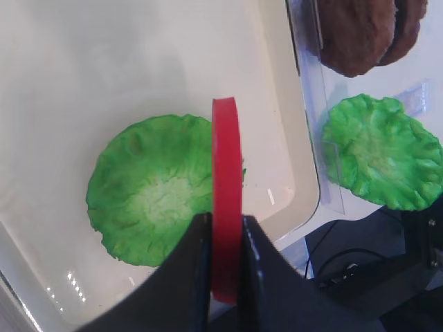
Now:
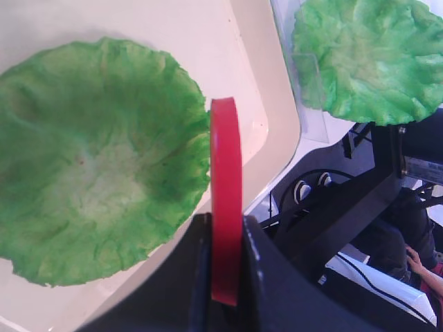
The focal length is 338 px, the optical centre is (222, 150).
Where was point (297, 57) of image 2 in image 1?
[325, 143]
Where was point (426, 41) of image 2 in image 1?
[422, 148]
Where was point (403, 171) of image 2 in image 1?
[433, 262]
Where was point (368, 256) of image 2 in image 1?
out of view
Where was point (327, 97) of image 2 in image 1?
[350, 178]
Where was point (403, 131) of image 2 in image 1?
[432, 223]
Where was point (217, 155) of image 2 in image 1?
moved
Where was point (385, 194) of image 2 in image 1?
[411, 282]
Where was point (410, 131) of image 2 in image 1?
[440, 226]
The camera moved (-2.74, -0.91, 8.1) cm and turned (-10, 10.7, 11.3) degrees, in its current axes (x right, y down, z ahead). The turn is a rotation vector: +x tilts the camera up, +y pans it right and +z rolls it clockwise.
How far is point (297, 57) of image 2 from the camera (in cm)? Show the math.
Same point in image 1: (325, 143)
Lens distortion: small
Without the rotation = (325, 143) rotated by (10, -10.7, -11.3) degrees = (252, 71)
Disparity in x = 252 − 297 = -45 px
Pixels from centre = 252 − 222 = 30 px
Depth = (focal length × move right − pixels from centre × move ahead) / disparity = (338 × (-2.74) − 30 × 8.1) / (-45) = (-926.12 − 243) / (-45) = -1169.12 / (-45) = 26.0 cm
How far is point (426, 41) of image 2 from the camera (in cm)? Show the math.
Same point in image 1: (422, 148)
Lens distortion: small
Without the rotation = (422, 148) rotated by (10, -10.7, -11.3) degrees = (339, 60)
Disparity in x = 339 − 426 = -87 px
Pixels from centre = 339 − 222 = 117 px
Depth = (focal length × move right − pixels from centre × move ahead) / disparity = (338 × (-2.74) − 117 × 8.1) / (-87) = (-926.12 − 947.7) / (-87) = -1873.82 / (-87) = 21.5 cm
